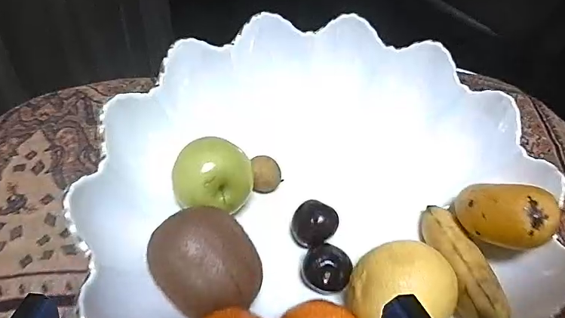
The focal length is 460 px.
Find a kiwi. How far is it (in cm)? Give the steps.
Pixel: (203, 261)
Endpoints: (163, 293), (248, 236)
Apparent size = √((248 − 163)² + (293 − 236)²) = 102 px
Real size ≈ 5.2 cm
Distance from the camera = focal length × real size ÷ apparent size = 460 × 5.2 ÷ 102 = 23.5 cm
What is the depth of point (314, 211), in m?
0.263
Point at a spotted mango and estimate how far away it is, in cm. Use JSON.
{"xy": [507, 214], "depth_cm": 21.2}
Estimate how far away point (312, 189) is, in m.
0.299
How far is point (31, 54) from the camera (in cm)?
43.9
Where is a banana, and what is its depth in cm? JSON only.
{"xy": [470, 280], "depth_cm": 22.3}
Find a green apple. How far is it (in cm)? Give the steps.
Pixel: (213, 174)
Endpoints: (172, 169), (253, 179)
Apparent size = √((253 − 172)² + (179 − 169)²) = 82 px
Real size ≈ 4.7 cm
Distance from the camera = focal length × real size ÷ apparent size = 460 × 4.7 ÷ 82 = 26.4 cm
